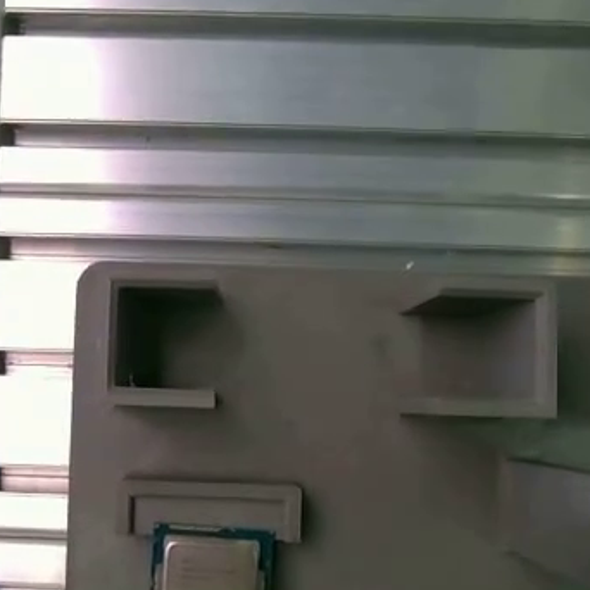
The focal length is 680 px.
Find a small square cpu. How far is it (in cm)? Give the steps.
Location: (211, 571)
Opposite edges: (152, 582), (269, 589)
Size in pixels = √((269 − 152)² + (589 − 582)²) = 117 px
Actual size ≈ 3.6 cm
Distance from the camera = focal length × actual size / size in pixels = 680 × 3.6 / 117 = 20.9 cm
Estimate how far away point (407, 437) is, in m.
0.225
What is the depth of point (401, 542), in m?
0.224
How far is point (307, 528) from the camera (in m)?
0.224
